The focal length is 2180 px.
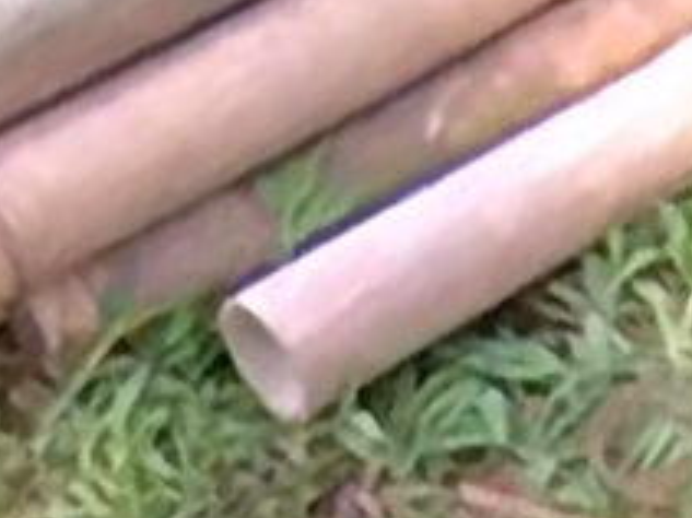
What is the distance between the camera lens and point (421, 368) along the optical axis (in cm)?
101.5

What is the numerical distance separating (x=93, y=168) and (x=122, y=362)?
9.1 cm

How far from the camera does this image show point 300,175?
104.6 centimetres

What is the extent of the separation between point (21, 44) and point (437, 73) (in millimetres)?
217

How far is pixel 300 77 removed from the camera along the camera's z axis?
1027 millimetres

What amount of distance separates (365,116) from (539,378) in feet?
0.513

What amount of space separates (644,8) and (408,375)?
269 mm

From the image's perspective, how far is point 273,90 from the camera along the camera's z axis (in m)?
1.026

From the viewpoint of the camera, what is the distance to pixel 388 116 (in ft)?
3.506

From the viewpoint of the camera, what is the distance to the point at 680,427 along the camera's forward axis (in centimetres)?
97.5

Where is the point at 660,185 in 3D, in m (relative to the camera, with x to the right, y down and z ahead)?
(0.156, -0.037, 1.073)

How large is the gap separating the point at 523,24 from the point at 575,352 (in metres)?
0.184

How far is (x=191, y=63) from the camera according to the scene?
100.7 cm

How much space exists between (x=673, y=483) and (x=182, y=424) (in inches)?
8.78

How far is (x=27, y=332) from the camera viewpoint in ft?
3.320

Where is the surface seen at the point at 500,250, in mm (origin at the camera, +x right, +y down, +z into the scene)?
(72, -4, 1011)

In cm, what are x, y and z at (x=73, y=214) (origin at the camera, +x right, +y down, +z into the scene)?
(-12.0, -1.9, 98.3)

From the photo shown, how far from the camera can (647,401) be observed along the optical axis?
0.990 metres
